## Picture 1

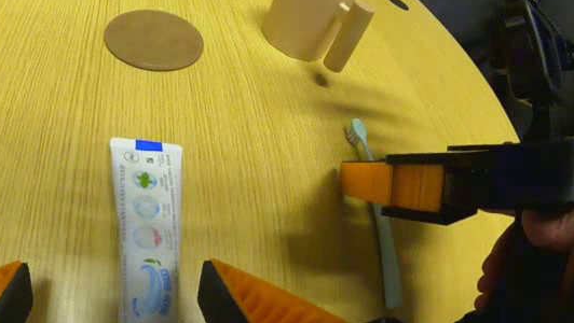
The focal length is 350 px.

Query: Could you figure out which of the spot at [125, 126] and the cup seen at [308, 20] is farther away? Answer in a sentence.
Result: Of the spot at [125, 126] and the cup seen at [308, 20], the camera is farther from the cup seen at [308, 20].
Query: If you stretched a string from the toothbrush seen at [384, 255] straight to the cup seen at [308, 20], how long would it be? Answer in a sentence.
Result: Between the toothbrush seen at [384, 255] and the cup seen at [308, 20], the distance is 23.4 cm.
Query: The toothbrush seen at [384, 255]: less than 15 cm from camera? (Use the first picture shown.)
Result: Nope
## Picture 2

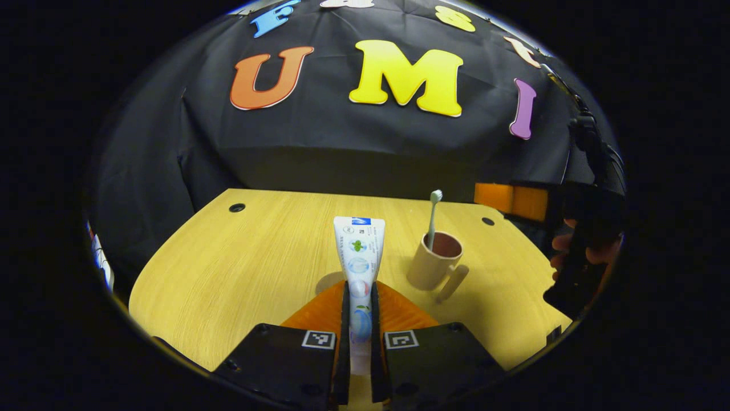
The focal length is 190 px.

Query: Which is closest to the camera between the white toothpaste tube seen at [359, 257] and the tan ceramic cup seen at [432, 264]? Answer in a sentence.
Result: Comparing the white toothpaste tube seen at [359, 257] and the tan ceramic cup seen at [432, 264], the smaller distance from the camera belongs to the white toothpaste tube.
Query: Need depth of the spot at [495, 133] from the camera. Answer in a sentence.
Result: The range from the camera to the spot at [495, 133] is 45.6 cm.
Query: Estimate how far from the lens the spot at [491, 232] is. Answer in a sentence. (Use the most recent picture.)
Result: Relative to the camera, the spot at [491, 232] sits at a depth of 44.8 cm.
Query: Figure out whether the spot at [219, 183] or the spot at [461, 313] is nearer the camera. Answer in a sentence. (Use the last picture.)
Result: Between the spot at [461, 313] and the spot at [219, 183], the one closer to the camera is the spot at [461, 313].
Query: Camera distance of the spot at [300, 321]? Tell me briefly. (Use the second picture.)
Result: The depth at the spot at [300, 321] is 8.1 cm.
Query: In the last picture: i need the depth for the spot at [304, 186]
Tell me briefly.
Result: The depth of the spot at [304, 186] is 54.6 cm.
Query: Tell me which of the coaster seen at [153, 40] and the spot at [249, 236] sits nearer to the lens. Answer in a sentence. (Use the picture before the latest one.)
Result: The nearer to the camera, of the coaster seen at [153, 40] and the spot at [249, 236], is the spot at [249, 236].
